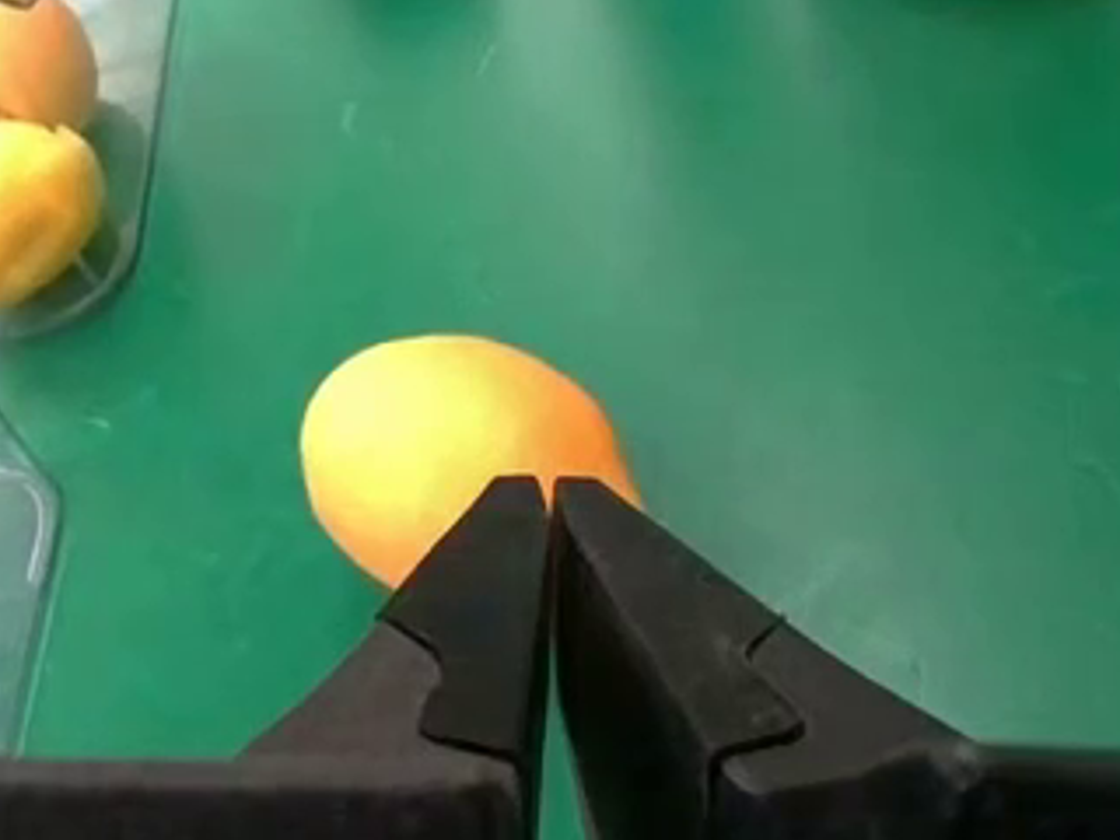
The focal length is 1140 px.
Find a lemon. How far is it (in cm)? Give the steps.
Pixel: (446, 446)
Edges: (306, 492), (591, 397)
Span in pixels = √((591 - 306)² + (492 - 397)²) = 300 px
Physical span ≈ 6.4 cm
Distance = focal length · physical span / span in pixels = 1140 · 6.4 / 300 = 24.3 cm
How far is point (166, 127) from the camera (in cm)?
41.5
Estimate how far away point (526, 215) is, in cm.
33.4
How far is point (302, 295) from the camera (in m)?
0.340
